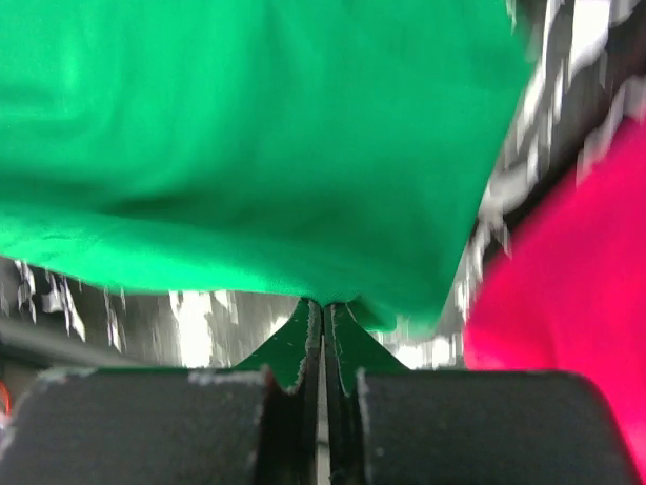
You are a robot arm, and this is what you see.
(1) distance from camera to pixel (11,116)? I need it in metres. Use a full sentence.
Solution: The depth at pixel (11,116) is 0.233 m.
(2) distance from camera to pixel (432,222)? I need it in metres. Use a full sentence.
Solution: The depth at pixel (432,222) is 0.201 m.
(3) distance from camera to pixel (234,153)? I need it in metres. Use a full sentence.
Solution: The depth at pixel (234,153) is 0.207 m.
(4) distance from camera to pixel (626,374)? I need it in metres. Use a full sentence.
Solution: The depth at pixel (626,374) is 0.134 m.
